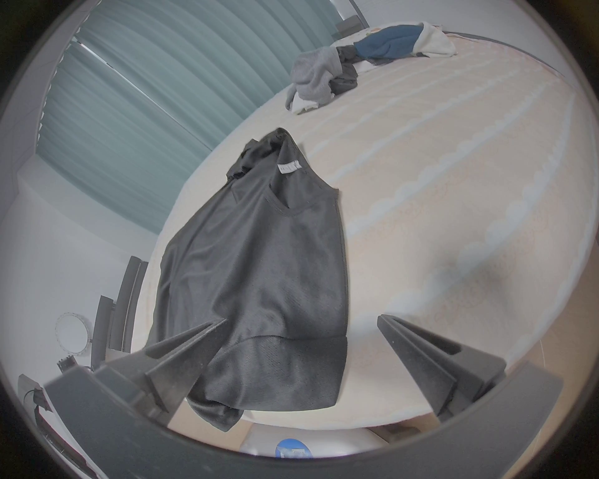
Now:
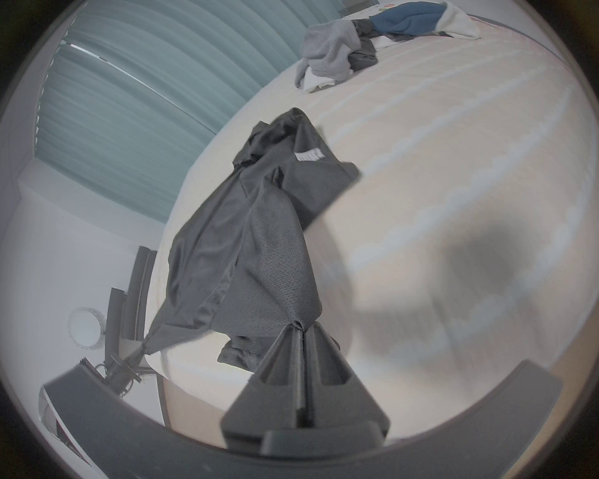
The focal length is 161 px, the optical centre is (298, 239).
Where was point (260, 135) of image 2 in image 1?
[251, 150]
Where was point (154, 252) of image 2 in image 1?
[146, 263]
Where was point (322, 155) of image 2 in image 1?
[299, 166]
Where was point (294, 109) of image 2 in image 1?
[279, 129]
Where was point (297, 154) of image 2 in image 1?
[279, 166]
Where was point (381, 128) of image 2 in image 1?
[349, 143]
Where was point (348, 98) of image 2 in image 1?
[327, 119]
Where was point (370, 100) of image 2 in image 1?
[344, 120]
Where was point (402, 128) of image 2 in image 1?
[366, 141]
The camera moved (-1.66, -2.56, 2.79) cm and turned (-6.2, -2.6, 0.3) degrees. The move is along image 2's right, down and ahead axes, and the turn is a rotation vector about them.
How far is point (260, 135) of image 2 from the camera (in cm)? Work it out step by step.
In image 1: (251, 150)
Lens distortion: too large to triangulate
Depth by eye ≈ 21.3 cm
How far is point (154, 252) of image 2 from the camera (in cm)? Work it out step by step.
In image 1: (146, 263)
Lens distortion: too large to triangulate
Depth by eye ≈ 175.6 cm
